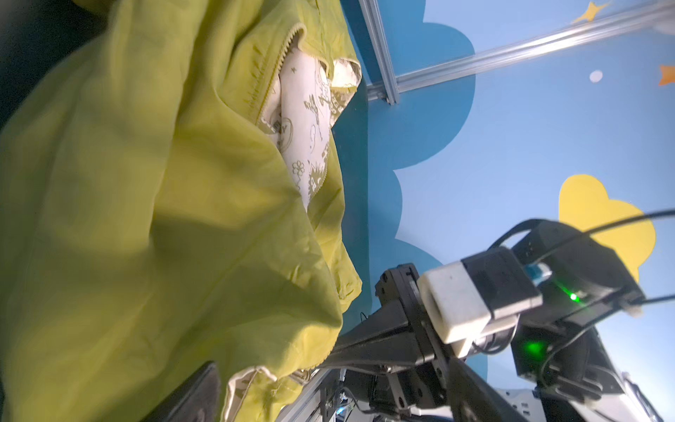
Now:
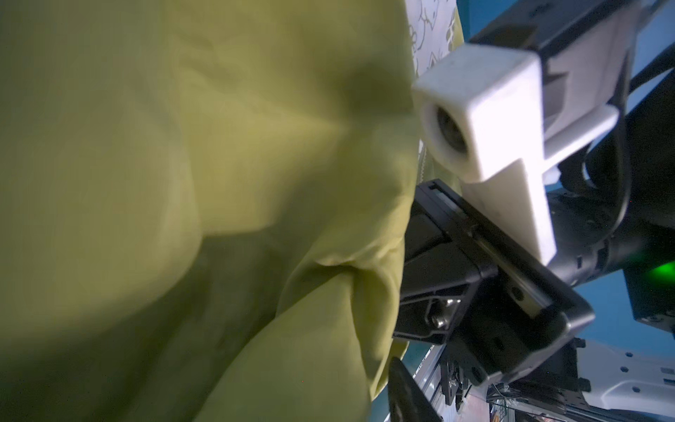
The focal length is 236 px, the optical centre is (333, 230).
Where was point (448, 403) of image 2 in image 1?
[323, 421]
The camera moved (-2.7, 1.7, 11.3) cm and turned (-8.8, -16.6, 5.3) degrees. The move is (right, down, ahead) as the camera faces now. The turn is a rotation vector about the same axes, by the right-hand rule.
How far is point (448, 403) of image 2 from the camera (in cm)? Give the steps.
Match in image 1: (323, 421)
Lens distortion: small, but non-square pixels can throw off triangulation
Depth by eye ≈ 32.8 cm
